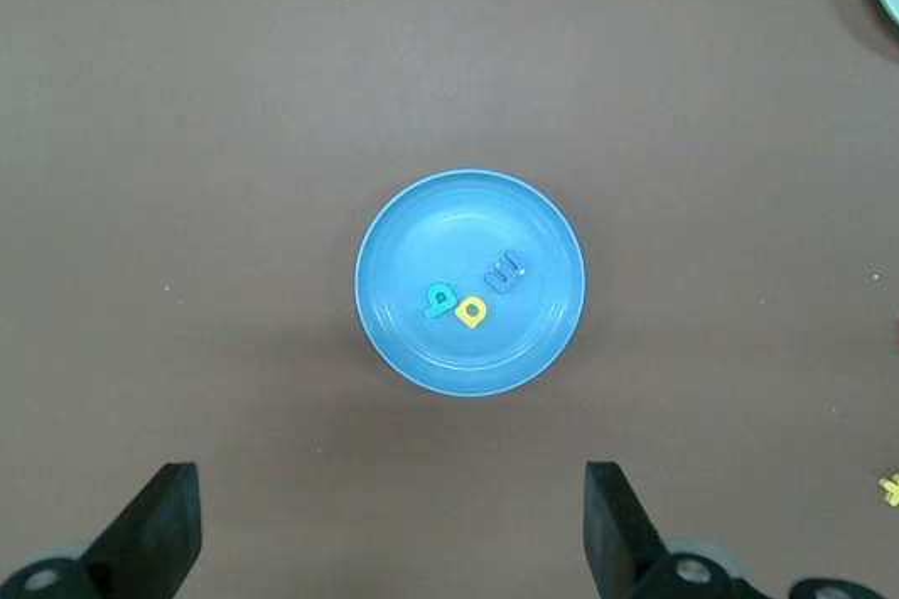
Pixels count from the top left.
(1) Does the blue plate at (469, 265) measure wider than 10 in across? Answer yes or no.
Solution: No
